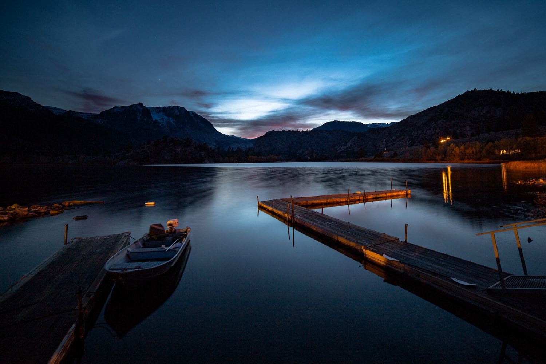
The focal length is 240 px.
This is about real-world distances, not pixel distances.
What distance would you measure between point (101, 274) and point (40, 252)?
9684 millimetres

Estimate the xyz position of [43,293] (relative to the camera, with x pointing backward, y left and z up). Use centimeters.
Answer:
(-879, 834, -405)

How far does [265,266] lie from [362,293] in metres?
5.42

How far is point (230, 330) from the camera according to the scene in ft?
27.7

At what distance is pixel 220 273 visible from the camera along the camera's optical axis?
13055 millimetres

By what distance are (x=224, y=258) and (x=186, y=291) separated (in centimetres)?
412

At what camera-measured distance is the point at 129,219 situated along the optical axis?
25719 mm

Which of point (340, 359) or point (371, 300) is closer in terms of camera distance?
point (340, 359)

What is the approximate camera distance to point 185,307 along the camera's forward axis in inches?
394

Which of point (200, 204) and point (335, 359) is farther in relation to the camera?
point (200, 204)

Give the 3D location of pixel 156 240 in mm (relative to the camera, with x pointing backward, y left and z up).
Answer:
(-14250, 6884, -3469)

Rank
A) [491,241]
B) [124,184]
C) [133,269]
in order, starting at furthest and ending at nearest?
[124,184] → [491,241] → [133,269]

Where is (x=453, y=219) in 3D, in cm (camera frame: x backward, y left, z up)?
(-2406, -1801, -375)

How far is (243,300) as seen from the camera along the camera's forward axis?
10438 millimetres

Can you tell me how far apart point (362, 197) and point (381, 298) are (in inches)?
972

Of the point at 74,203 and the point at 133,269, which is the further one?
the point at 74,203

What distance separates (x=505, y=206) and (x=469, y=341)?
2933 centimetres

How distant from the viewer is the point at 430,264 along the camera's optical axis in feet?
35.7

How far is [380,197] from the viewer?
115 feet

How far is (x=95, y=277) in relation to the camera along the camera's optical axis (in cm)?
1016

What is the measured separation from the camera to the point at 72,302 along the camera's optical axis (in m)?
8.33

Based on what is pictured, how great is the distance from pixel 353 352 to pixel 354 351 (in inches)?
1.5

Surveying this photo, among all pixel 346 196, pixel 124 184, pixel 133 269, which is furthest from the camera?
pixel 124 184
